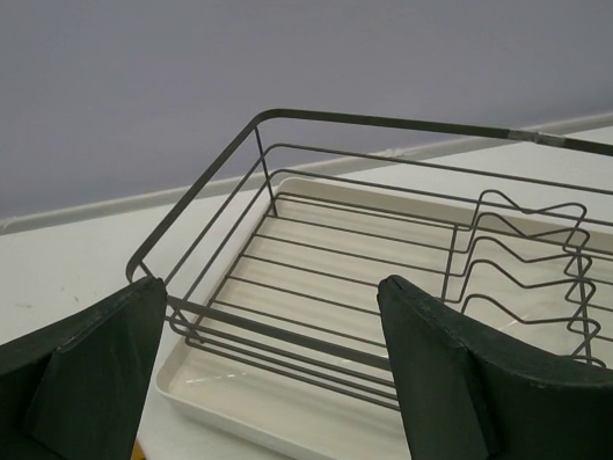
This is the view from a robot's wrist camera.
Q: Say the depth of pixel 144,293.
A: 129 mm
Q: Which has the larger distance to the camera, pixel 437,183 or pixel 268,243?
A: pixel 437,183
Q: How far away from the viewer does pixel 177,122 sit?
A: 560 mm
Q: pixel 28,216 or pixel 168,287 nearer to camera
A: pixel 168,287
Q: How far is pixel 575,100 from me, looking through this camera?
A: 679 mm
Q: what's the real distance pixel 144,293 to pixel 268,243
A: 339 mm
